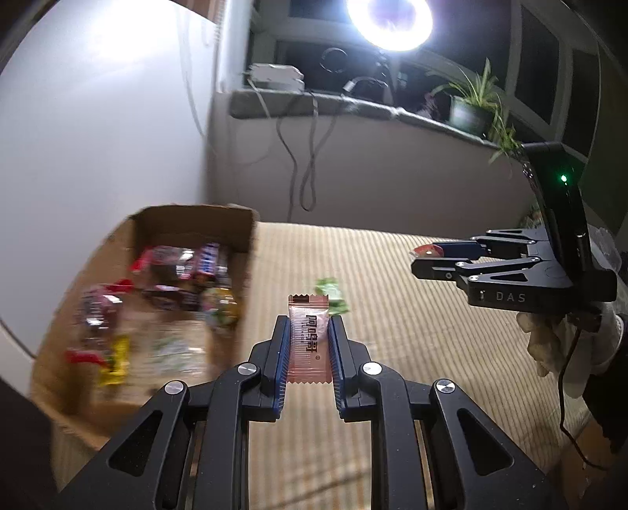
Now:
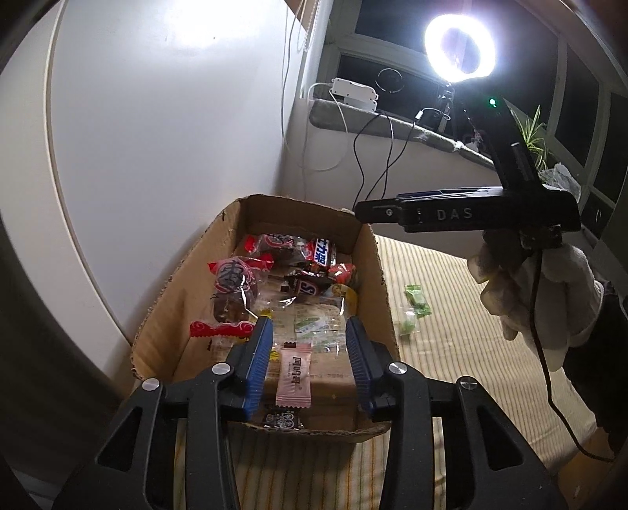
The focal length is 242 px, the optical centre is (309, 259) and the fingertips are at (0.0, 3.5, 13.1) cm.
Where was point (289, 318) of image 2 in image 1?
[148, 342]
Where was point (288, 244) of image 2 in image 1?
[170, 259]
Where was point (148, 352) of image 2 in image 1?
[46, 378]
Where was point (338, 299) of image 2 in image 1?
[206, 314]
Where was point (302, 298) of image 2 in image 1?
[167, 317]
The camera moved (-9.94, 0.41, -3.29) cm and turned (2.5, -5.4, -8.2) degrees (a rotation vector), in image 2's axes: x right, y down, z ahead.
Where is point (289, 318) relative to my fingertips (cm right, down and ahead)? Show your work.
Match in image 1: (148, 342)
Lens distortion: too large to triangulate
Estimated depth ≈ 18.9 cm
Right of the camera = (x − centre x) × depth / focal length = (289 − 309) × 18.9 / 242 = -1.6 cm
Down from the camera = (y − centre y) × depth / focal length = (318 − 259) × 18.9 / 242 = 4.6 cm
From the fingertips = (right, down, depth) − fingertips = (-1.6, 4.6, 18.9) − (0.0, 3.5, 13.1) = (-1.6, 1.1, 5.8) cm
Between the fingers? no
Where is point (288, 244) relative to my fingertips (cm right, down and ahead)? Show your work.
Match in image 1: (170, 259)
Lens distortion: too large to triangulate
Estimated depth ≈ 26.7 cm
Right of the camera = (x − centre x) × depth / focal length = (288 − 309) × 26.7 / 242 = -2.3 cm
Down from the camera = (y − centre y) × depth / focal length = (244 − 259) × 26.7 / 242 = -1.7 cm
From the fingertips = (right, down, depth) − fingertips = (-2.3, -1.7, 26.7) − (0.0, 3.5, 13.1) = (-2.3, -5.2, 13.6) cm
Between the fingers? no
